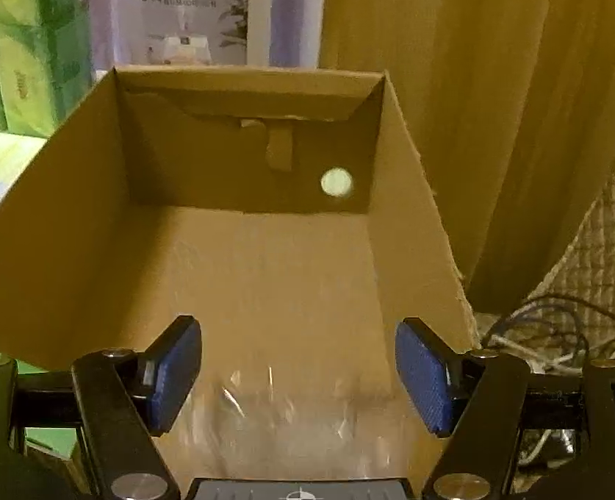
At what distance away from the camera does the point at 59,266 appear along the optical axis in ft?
1.031

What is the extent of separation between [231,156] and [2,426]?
0.377 m

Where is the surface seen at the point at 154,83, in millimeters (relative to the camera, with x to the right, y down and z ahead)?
(-115, -123, 389)

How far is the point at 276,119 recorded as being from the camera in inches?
16.08

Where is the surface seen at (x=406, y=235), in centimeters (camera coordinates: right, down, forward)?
(5.8, -0.8, 31.8)

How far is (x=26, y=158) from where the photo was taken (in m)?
0.513

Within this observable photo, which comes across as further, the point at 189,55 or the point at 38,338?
the point at 189,55

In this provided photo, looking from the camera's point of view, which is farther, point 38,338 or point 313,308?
point 313,308

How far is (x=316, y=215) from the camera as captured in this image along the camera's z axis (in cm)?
46.6

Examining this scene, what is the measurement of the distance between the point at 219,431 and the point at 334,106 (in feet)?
0.798

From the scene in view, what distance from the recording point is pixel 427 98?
72.5 cm

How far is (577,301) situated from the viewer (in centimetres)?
70.3

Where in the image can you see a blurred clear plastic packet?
(295,416)

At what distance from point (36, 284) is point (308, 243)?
219 millimetres

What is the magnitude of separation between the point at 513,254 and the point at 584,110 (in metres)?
0.281

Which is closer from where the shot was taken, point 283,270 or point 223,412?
point 223,412

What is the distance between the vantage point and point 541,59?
68.6cm

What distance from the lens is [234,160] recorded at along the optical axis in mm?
433
